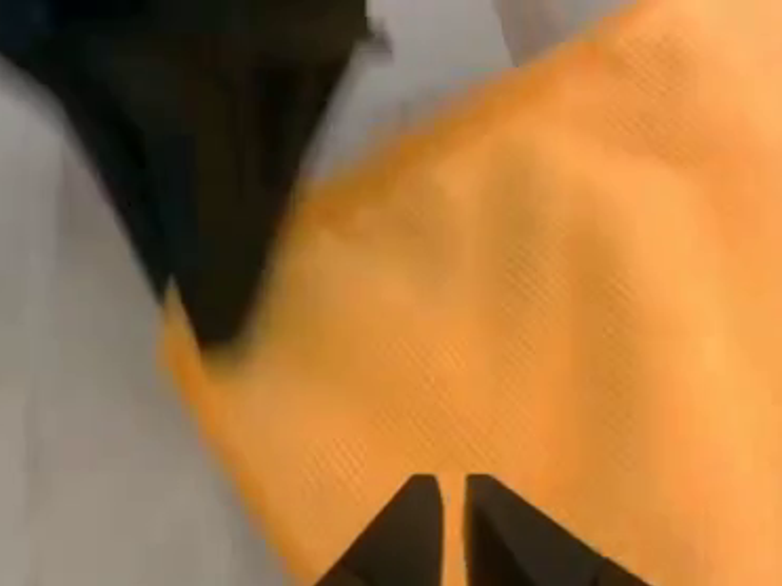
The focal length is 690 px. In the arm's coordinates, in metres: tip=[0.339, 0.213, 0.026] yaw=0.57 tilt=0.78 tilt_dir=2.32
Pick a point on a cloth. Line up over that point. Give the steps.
Cloth: pixel (612, 317)
Spot straight below the gripper: (480, 541)
Error right in the image ≈ 0.032 m
Error up in the image ≈ 0.047 m
Image right, in the arm's axes = (cos(yaw), sin(yaw)) = (cos(0.57), sin(0.57)) = (0.842, 0.540)
Image up, in the arm's axes = (-sin(yaw), cos(yaw)) = (-0.540, 0.842)
Move = error right × image right + error up × image up = 0.032 × (0.842, 0.540) + 0.047 × (-0.540, 0.842) = (0.002, 0.057) m
New position = tip + move = (0.339, 0.213) + (0.002, 0.057) = (0.341, 0.270) m
Length of the move = √(0.002² + 0.057²) = 0.057 m
Lined up before moving (within 0.02 m)? 0.057 ≥ 0.02, so no
